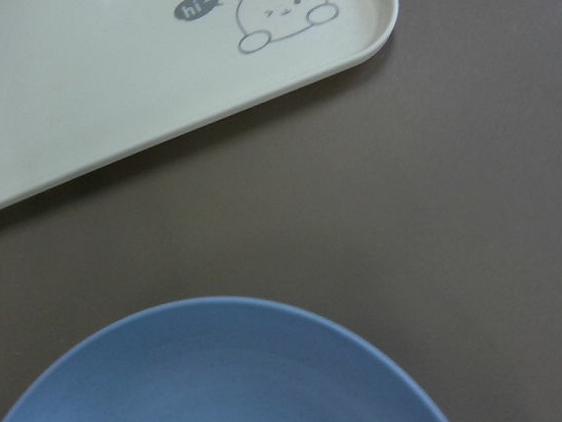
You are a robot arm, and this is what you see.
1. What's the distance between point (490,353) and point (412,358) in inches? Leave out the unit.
1.4
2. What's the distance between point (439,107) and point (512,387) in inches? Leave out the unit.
5.4
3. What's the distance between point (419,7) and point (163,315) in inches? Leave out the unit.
8.3
